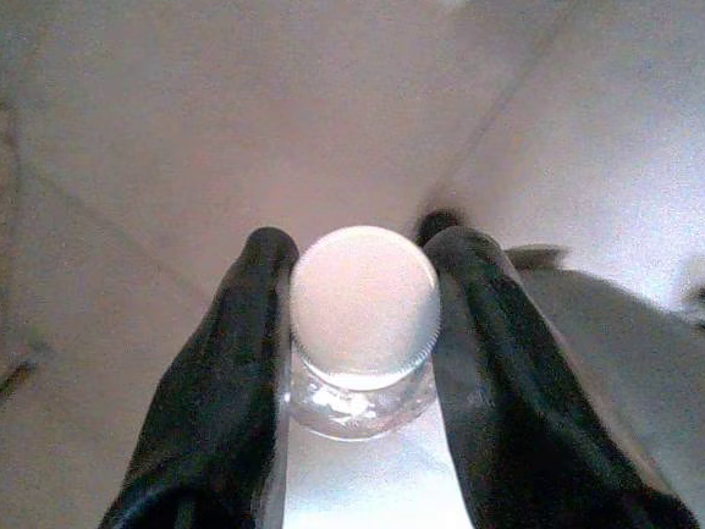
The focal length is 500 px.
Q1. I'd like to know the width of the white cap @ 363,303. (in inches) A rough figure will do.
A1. That'd be about 1in.

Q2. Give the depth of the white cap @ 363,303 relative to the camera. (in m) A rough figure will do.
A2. Roughly 0.08m.

